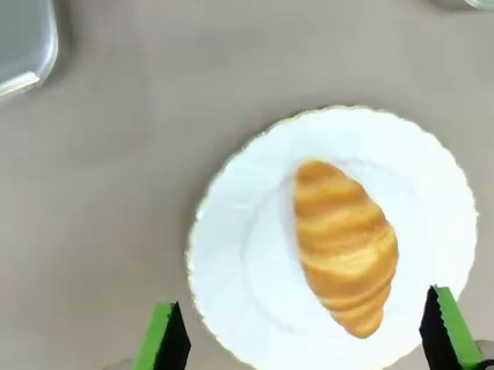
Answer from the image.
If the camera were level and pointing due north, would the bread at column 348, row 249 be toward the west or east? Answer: East
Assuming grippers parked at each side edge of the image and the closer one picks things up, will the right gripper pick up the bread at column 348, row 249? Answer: Yes
